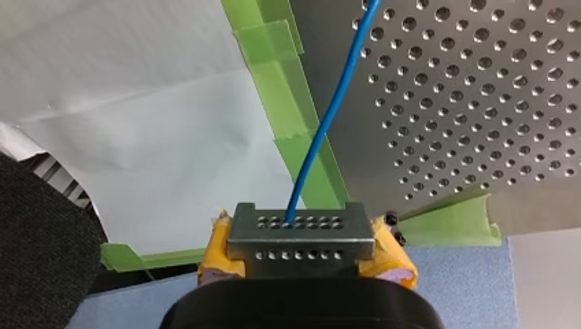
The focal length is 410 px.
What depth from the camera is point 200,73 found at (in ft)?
1.03

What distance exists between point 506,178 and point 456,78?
10.4 cm

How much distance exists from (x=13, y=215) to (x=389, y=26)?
401mm

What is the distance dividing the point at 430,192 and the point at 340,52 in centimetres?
15.2

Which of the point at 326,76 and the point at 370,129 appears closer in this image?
the point at 326,76

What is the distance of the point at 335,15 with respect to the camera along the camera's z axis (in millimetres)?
265

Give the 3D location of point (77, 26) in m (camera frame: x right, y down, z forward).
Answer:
(-0.163, -0.113, 0.315)

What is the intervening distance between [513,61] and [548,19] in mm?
30

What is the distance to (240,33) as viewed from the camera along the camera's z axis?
0.28 meters

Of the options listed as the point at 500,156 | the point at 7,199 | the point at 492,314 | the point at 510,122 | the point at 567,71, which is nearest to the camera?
the point at 567,71

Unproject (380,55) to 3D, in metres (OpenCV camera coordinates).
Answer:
(0.059, -0.081, 0.278)

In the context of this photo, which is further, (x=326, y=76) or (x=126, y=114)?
(x=126, y=114)

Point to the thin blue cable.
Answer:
(328, 117)

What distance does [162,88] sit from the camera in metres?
0.33

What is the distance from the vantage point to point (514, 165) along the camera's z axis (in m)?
0.32

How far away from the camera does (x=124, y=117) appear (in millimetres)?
369

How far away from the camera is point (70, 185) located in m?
0.49

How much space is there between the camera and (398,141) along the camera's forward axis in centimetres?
32.5
